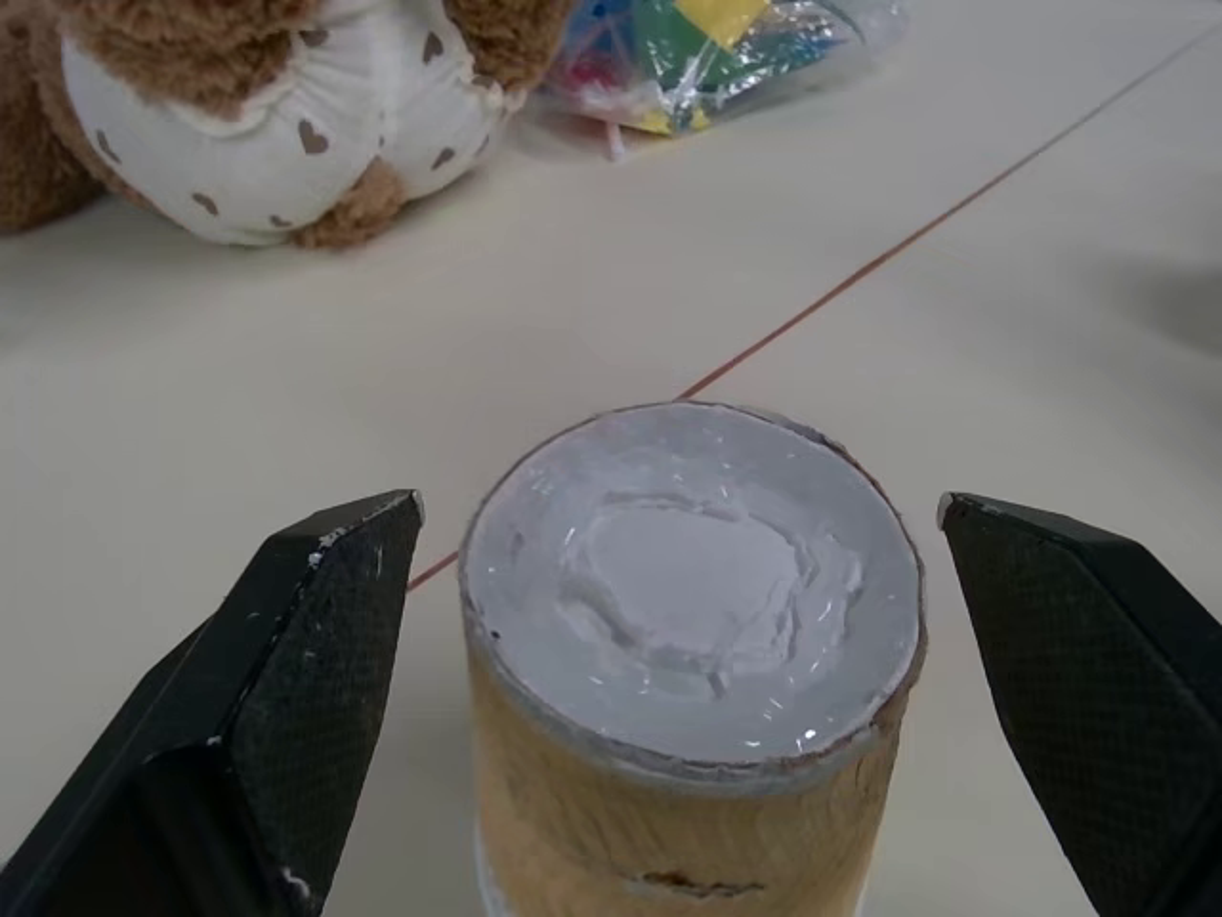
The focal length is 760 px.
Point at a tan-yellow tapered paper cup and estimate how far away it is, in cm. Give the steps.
Pixel: (690, 577)
Endpoints: (470, 660), (921, 660)
Size in pixels = 921 - 470 = 451 px
Physical size ≈ 4.7 cm
Depth = focal length · physical size / size in pixels = 760 · 4.7 / 451 = 7.9 cm
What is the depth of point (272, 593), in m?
0.067
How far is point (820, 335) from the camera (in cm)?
25.8
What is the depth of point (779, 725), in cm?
7.1
